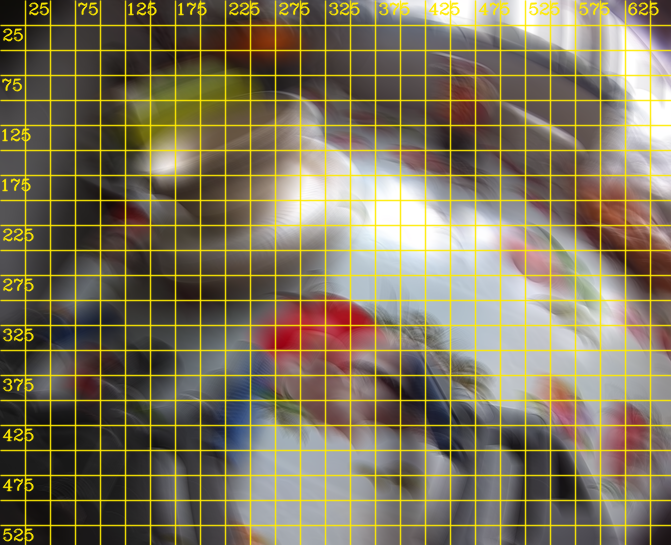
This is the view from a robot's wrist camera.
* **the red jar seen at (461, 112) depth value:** 25.0cm.
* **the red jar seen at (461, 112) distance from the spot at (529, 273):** 23.4cm.
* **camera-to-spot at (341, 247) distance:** 17.7cm.
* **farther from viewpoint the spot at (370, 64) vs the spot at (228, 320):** The spot at (370, 64).
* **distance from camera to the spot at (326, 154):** 21.2cm.
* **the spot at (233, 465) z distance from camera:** 9.2cm.
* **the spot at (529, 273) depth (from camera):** 15.9cm.
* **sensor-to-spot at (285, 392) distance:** 11.7cm.
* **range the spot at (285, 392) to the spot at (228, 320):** 5.7cm.
